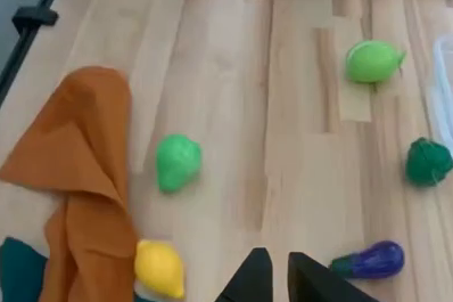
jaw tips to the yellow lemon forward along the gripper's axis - 19.9 cm.
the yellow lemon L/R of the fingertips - Left.
